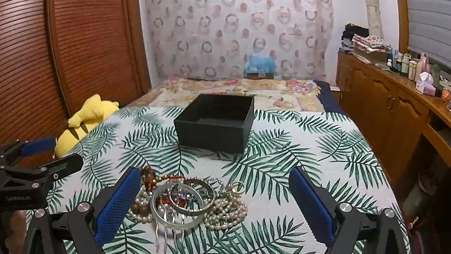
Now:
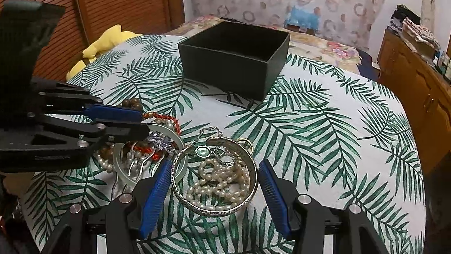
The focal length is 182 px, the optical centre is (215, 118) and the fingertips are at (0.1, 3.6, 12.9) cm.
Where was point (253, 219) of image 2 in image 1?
[258, 227]
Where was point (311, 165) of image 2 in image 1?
[286, 187]
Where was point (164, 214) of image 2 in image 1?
[198, 240]
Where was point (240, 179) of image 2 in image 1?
[234, 204]
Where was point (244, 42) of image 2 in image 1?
[220, 110]
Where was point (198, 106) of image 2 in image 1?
[198, 166]
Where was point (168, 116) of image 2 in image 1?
[178, 176]
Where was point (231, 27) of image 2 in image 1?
[206, 98]
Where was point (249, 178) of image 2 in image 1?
[241, 202]
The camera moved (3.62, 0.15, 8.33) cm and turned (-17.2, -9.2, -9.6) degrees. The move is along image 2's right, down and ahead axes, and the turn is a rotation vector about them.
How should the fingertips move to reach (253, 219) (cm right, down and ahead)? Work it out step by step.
In image 1: (258, 227)
Lens distortion: too large to triangulate
Depth by eye ≈ 12.7 cm
Right of the camera ≈ 3.1 cm
Down from the camera ≈ 8.1 cm
From the fingertips = (right, down, depth) - fingertips = (3.1, 8.1, 12.7) - (0.1, 3.6, 12.9) = (3.0, 4.5, -0.2) cm
Is that point where the fingertips would close? no
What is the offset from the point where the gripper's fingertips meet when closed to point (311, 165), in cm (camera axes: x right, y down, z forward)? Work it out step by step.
In image 1: (286, 187)
Lens distortion: too large to triangulate
Depth by eye ≈ 15.6 cm
Right of the camera ≈ 9.4 cm
Down from the camera ≈ 4.6 cm
From the fingertips = (right, down, depth) - fingertips = (9.4, 4.6, 15.6) - (0.1, 3.6, 12.9) = (9.3, 1.0, 2.7) cm
Is that point where the fingertips would close? no
